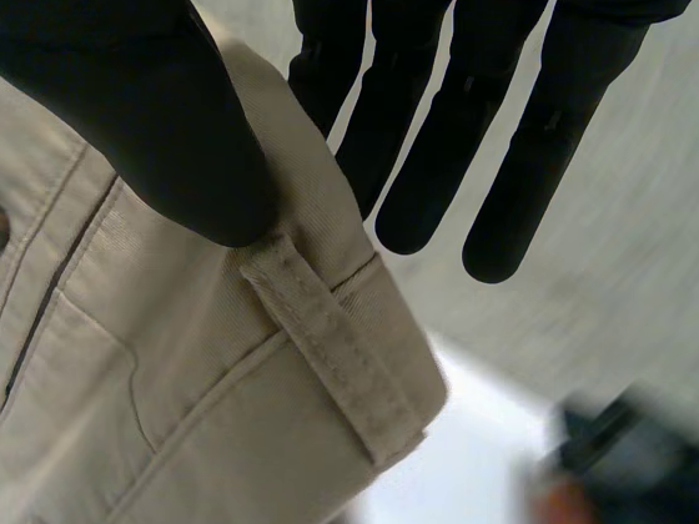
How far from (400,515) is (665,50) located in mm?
589

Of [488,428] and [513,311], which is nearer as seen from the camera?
[488,428]

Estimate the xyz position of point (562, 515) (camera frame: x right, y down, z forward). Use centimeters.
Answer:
(17.7, 21.2, 40.7)

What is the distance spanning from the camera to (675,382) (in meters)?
0.632

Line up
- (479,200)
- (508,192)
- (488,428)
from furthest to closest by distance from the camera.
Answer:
(479,200) > (488,428) > (508,192)

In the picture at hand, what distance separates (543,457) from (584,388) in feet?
0.524

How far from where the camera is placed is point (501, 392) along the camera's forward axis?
0.665 meters

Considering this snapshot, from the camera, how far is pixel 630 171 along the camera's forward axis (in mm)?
608

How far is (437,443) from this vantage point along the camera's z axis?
0.462m

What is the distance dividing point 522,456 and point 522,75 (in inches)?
17.95

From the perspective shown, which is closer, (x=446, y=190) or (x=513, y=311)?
(x=446, y=190)

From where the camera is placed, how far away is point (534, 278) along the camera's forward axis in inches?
26.03

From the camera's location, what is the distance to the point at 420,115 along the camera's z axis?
2.207 feet

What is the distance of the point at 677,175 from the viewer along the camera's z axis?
59.5 centimetres

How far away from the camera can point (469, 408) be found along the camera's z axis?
567 millimetres

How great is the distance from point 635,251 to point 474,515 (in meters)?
0.409

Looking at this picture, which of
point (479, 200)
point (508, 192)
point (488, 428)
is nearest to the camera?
point (508, 192)

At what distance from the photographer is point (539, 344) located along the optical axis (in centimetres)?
67.4

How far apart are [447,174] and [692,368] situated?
652mm

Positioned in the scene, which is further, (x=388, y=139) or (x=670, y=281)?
(x=670, y=281)

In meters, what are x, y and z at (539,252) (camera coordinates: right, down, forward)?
(0.251, -0.012, 0.654)

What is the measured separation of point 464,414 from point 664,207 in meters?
0.354

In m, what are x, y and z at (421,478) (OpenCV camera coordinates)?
(0.058, 0.176, 0.398)
